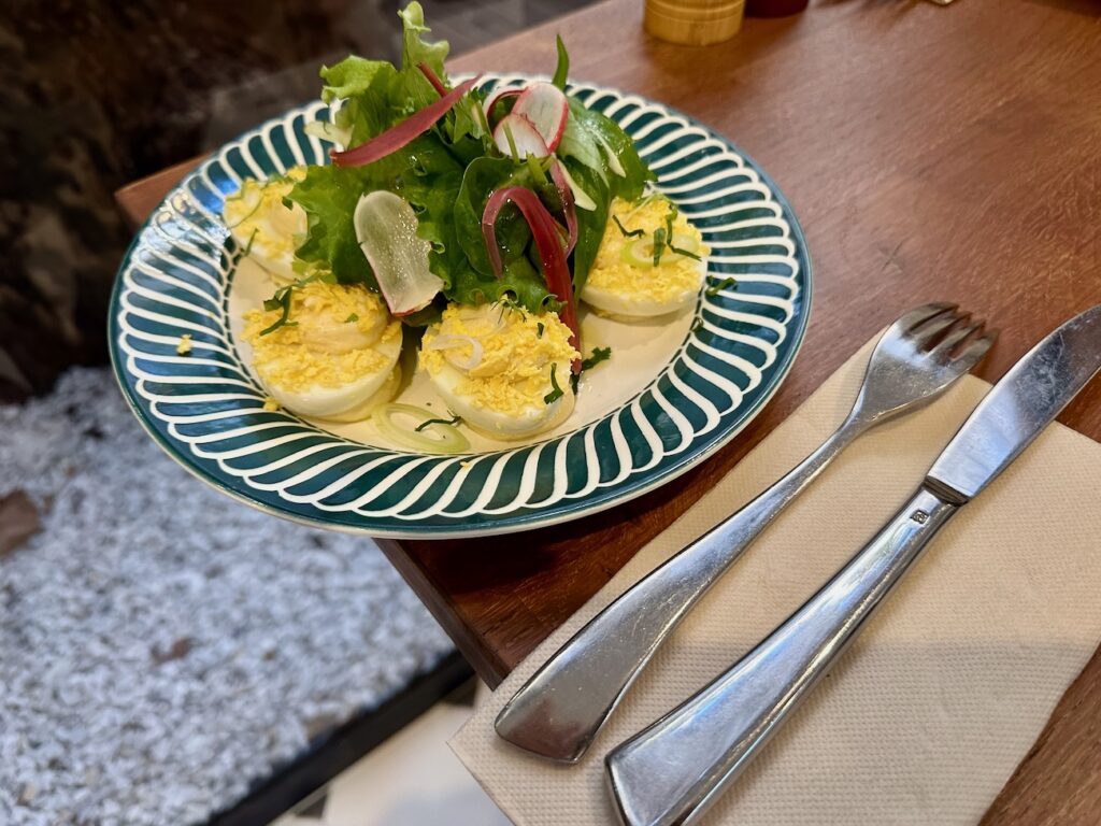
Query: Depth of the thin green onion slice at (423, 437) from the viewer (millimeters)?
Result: about 380 mm
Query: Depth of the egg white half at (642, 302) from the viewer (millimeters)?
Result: about 397 mm
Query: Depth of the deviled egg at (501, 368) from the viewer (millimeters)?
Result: about 365 mm
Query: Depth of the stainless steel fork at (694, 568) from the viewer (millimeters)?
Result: about 323 mm
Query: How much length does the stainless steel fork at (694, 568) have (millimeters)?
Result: about 178 mm
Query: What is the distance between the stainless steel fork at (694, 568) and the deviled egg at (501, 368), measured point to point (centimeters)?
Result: about 9.3 cm
